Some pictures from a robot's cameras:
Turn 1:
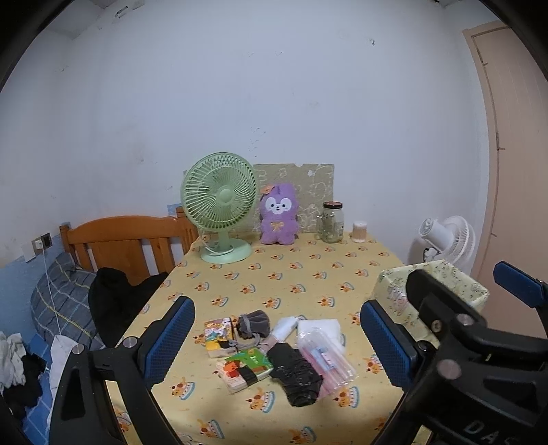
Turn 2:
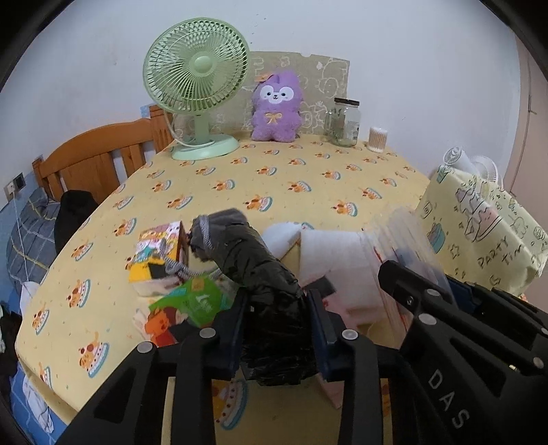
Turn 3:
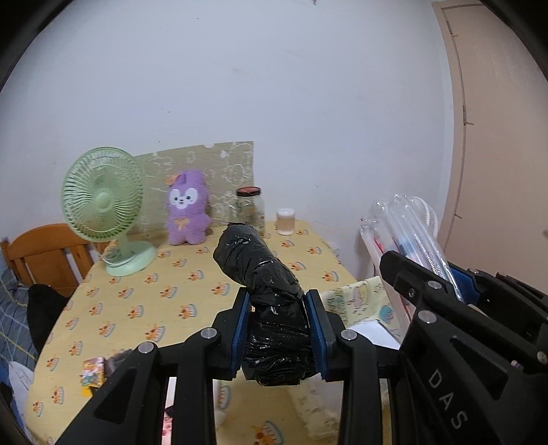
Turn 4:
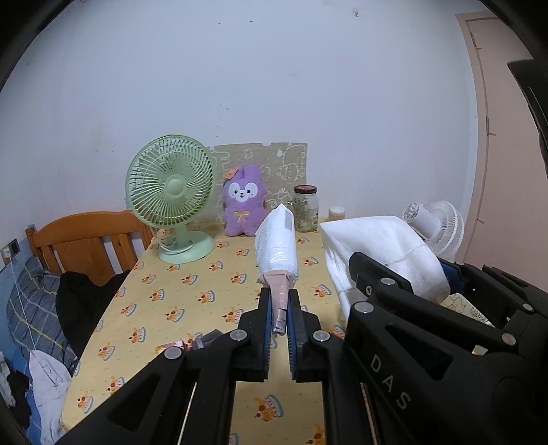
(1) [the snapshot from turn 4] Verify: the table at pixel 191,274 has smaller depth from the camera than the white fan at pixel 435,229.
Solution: Yes.
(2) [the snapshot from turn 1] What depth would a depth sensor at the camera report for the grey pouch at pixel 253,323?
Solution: About 33.7 cm.
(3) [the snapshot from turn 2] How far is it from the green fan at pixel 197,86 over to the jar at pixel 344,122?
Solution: About 39.1 cm.
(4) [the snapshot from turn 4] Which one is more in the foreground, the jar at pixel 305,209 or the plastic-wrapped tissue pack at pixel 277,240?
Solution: The plastic-wrapped tissue pack.
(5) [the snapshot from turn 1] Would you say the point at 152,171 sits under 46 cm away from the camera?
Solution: No.
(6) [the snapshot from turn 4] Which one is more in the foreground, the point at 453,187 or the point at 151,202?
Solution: The point at 151,202.
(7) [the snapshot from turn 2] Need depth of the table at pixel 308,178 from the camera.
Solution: About 34.8 cm.
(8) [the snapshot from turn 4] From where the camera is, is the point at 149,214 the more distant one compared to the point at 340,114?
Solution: No.
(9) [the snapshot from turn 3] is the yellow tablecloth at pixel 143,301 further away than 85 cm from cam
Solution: No.
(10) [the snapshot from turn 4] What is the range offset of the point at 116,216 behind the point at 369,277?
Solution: About 53.3 cm.
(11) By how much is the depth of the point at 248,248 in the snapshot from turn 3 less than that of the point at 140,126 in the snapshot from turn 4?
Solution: 42.4 cm.
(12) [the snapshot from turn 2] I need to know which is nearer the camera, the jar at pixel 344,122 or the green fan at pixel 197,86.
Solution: The green fan.
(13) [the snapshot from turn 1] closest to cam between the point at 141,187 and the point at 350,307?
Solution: The point at 350,307.
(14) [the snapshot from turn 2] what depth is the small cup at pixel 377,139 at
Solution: About 51.5 cm.
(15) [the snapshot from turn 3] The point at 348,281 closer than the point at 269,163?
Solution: Yes.
